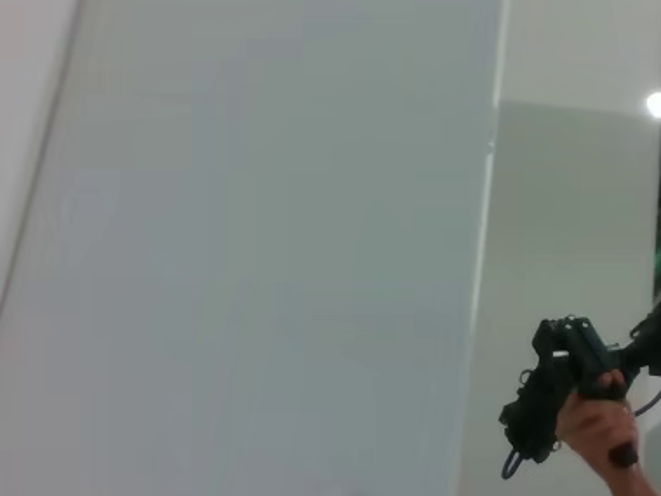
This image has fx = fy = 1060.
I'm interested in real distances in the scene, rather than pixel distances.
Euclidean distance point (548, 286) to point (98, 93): 1300 mm.
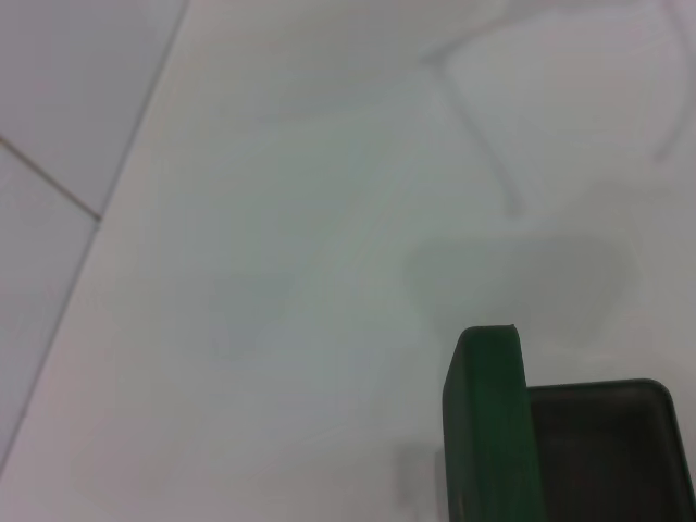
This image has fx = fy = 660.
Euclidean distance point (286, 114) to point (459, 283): 191 mm.
